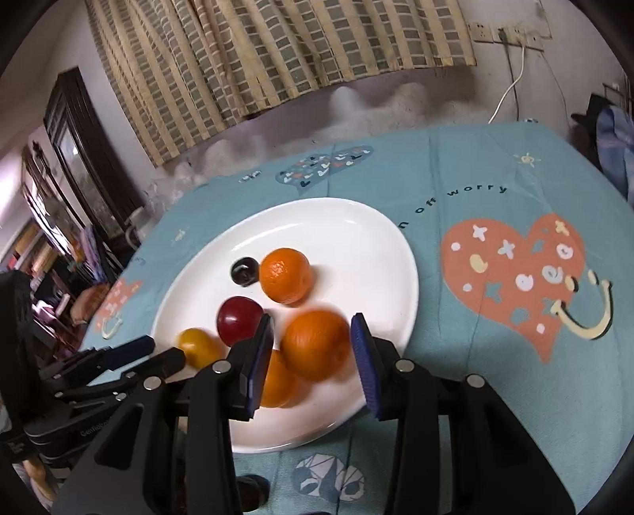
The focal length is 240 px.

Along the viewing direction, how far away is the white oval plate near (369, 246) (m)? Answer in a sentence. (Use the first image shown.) From where the picture was taken, the white oval plate near (369, 246) is about 0.209 meters away.
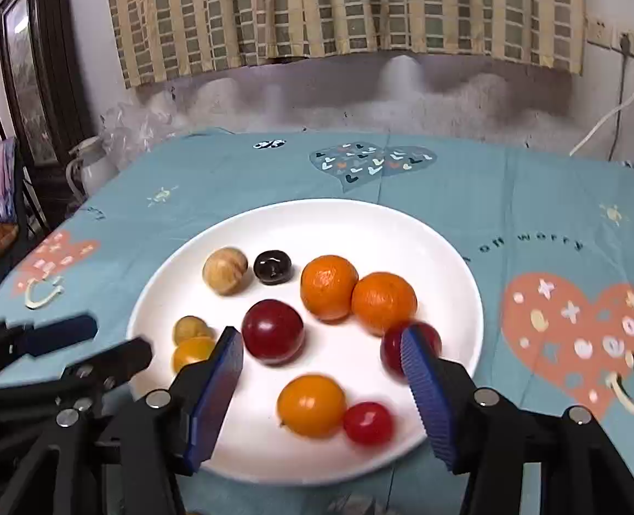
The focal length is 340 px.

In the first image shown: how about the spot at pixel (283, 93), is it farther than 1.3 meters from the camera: no
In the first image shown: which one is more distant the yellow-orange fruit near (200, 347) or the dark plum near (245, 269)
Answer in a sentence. Seen from the camera, of the yellow-orange fruit near (200, 347) and the dark plum near (245, 269) the further one is the dark plum.
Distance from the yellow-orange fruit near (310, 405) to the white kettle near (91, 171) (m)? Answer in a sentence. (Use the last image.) Measured in 3D, the distance from the white kettle near (91, 171) to the yellow-orange fruit near (310, 405) is 0.971 meters.
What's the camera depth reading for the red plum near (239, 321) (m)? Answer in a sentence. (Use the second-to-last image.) The z-distance from the camera to the red plum near (239, 321) is 0.173 meters.
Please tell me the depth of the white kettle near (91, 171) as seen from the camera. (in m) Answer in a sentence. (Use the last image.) The photo places the white kettle near (91, 171) at a depth of 0.802 meters.
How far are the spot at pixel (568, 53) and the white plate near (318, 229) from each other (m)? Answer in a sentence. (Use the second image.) The real-world distance between the spot at pixel (568, 53) and the white plate near (318, 229) is approximately 0.760 meters.
